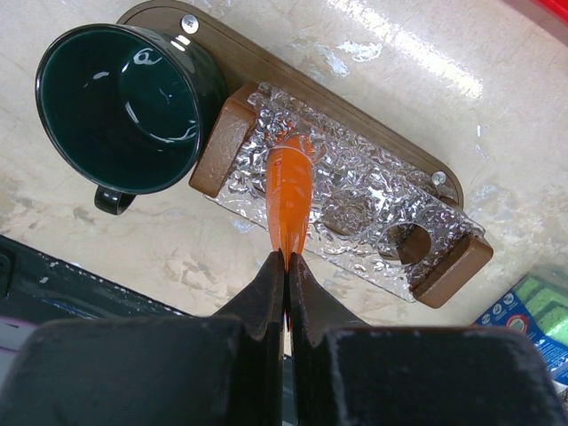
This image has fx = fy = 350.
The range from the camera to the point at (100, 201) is 9 inches.
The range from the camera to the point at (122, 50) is 8 inches.
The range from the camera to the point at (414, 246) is 9 inches.
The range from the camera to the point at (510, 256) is 13 inches.
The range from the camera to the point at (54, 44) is 7 inches.
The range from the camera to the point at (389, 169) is 8 inches.
